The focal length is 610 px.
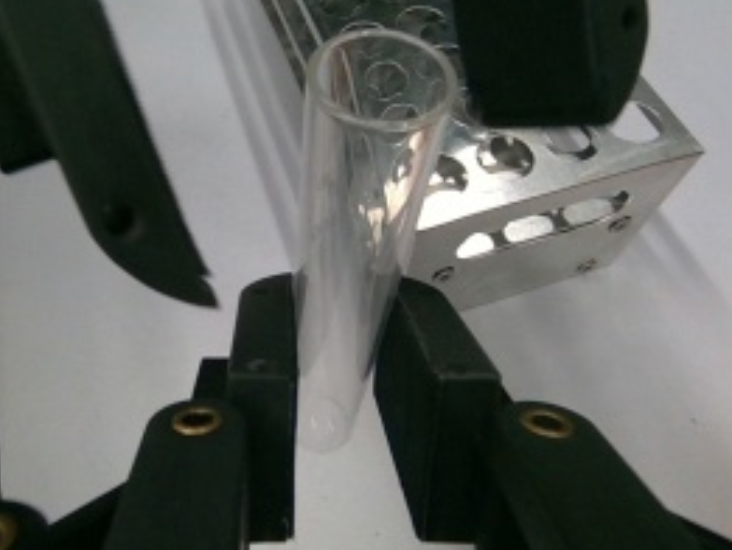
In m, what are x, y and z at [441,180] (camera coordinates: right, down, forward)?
(0.023, -0.030, 0.203)

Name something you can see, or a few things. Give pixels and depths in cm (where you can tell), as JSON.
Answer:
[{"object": "silver metal rack", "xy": [523, 180], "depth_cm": 20.4}, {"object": "clear test tube", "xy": [363, 237]}]

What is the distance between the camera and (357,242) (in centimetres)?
7.1

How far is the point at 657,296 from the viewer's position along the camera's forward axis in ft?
0.893

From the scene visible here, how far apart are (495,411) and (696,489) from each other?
0.654ft

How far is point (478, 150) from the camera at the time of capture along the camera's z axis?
0.209 meters

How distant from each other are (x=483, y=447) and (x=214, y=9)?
0.342 m

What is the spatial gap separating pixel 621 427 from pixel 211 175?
0.205 meters

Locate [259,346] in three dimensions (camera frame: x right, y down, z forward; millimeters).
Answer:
(-14, 9, 79)

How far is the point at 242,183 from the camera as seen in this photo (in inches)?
11.39

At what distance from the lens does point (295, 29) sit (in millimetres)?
272

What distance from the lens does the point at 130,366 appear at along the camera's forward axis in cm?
24.2

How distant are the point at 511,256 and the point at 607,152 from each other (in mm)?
47

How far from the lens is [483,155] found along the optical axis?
208 millimetres

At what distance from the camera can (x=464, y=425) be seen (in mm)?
75

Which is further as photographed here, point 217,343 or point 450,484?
point 217,343

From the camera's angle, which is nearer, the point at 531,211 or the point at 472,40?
the point at 472,40

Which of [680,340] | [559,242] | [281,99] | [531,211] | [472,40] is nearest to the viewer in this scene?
[472,40]
